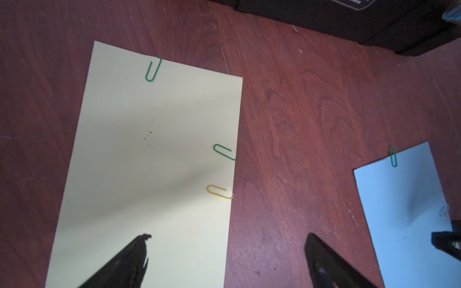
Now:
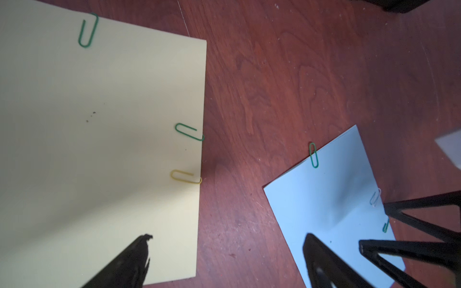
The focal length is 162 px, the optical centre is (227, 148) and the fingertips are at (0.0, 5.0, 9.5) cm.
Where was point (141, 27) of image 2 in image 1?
[192, 67]
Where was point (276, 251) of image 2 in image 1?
[300, 273]
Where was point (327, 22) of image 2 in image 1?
[344, 64]
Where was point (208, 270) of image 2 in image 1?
[234, 285]
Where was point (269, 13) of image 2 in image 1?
[294, 56]
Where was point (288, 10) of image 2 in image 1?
[310, 54]
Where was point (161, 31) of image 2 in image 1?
[207, 69]
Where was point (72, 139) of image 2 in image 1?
[130, 152]
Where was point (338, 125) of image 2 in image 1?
[358, 153]
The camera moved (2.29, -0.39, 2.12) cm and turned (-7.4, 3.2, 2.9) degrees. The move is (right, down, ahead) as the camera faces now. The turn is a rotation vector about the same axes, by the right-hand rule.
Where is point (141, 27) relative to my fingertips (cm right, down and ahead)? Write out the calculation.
In image 1: (192, 67)
Lens distortion: small
Corrected for the turn = (192, 67) rotated by (7.4, -3.2, -2.9) degrees = (174, 40)
Shift in x = 174 - 141 = 33 px
Pixels from centre = 174 - 227 = -53 px
Depth = (focal length · move right - pixels from centre · move ahead) / shift = (162 · 2.29 - (-53) · 2.12) / 33 = (370.98 - (-112.36)) / 33 = 483.34 / 33 = 14.6 cm
Right of the camera ≈ -7.7 cm
Down from the camera ≈ -10.2 cm
Offset = (right, down, depth) - fingertips = (-7.7, -10.2, 14.6) - (0.0, 5.0, 9.5) = (-7.7, -15.2, 5.1) cm
Would closing now pinch that exact spot? no
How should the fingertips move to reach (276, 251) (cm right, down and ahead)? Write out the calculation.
In image 1: (300, 273)
Lens distortion: small
Corrected for the turn = (300, 273) rotated by (7.4, -3.2, -2.9) degrees = (289, 237)
Shift in y = 237 - 251 = -14 px
Pixels from centre = 237 - 148 = 89 px
Depth = (focal length · move down - pixels from centre · move ahead) / shift = (162 · (-0.39) - 89 · 2.12) / (-14) = (-63.18 - 188.68) / (-14) = -251.86 / (-14) = 18.0 cm
Right of the camera ≈ 5.5 cm
Down from the camera ≈ 10.7 cm
Offset = (right, down, depth) - fingertips = (5.5, 10.7, 18.0) - (0.0, 5.0, 9.5) = (5.5, 5.7, 8.5) cm
Would closing now pinch that exact spot? no
